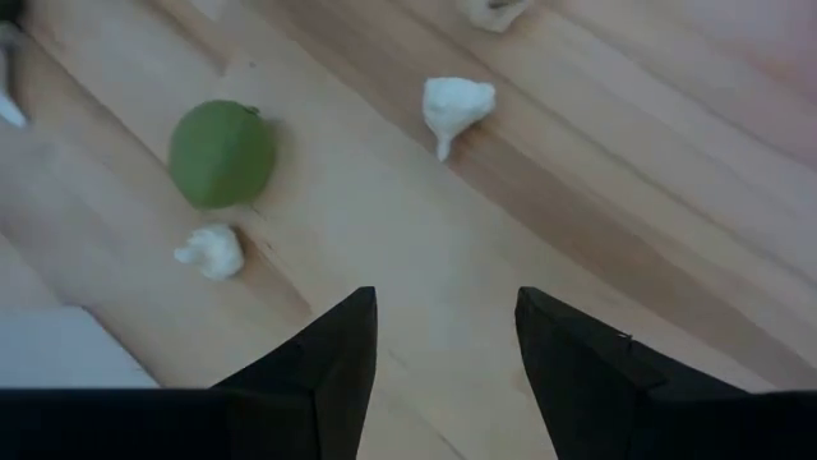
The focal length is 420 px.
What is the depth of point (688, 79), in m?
0.180
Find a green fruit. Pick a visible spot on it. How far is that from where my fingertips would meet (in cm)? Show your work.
Where the fingertips would meet: pixel (453, 303), depth ≈ 10.9 cm
Green fruit: pixel (222, 148), depth ≈ 21.3 cm
Forward = object depth - fingertip depth = 21.3 - 10.9 = 10.4 cm
Right of the fingertips ≈ -10.8 cm
Down from the fingertips ≈ -6.2 cm
Distance = √(forward² + right² + down²) = √(10.4² + (-10.8)² + (-6.2)²) = 16.2 cm
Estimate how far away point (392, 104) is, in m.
0.222
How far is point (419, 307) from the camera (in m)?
0.219
